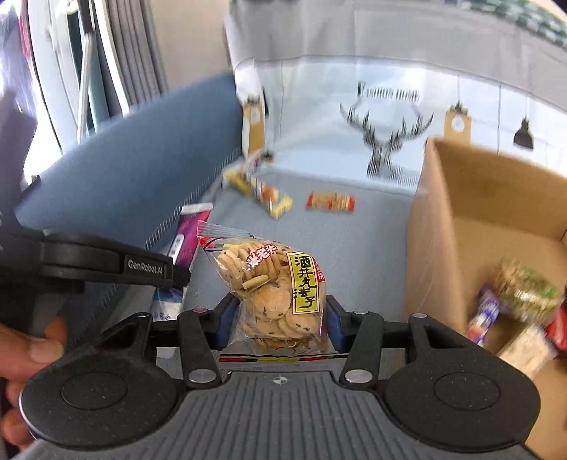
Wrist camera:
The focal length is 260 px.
The surface at <195, 189> sits 37 cm from the camera.
For the surface at <315, 329> versus the surface at <225, 24>, closer to the camera is the surface at <315, 329>.
Straight-line distance, the surface at <121, 194> to the surface at <172, 116>: 15 cm.
The image puts the surface at <172, 116> at a depth of 33 cm.
